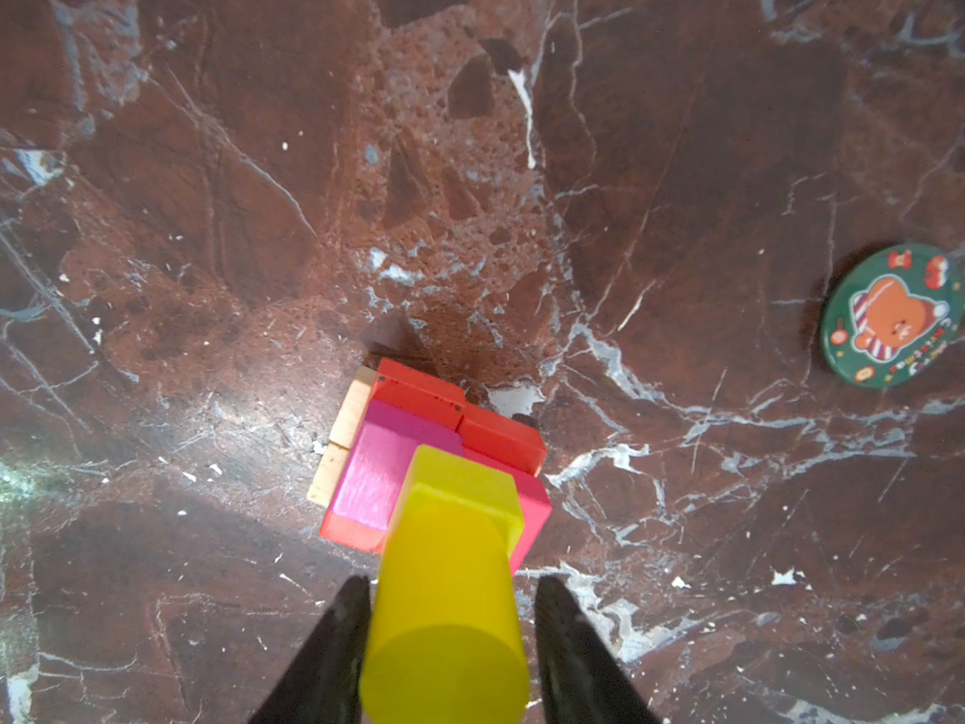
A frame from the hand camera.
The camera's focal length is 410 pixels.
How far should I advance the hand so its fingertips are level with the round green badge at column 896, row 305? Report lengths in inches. Approximately 3.0 inches.
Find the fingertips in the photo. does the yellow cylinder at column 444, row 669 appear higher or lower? Lower.
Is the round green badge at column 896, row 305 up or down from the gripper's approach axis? Up.
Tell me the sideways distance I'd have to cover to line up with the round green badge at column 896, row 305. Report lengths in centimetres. Right 16.1 centimetres.
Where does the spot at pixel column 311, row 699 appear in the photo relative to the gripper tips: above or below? Below.
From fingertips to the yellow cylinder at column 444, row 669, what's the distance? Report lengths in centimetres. Approximately 2.3 centimetres.
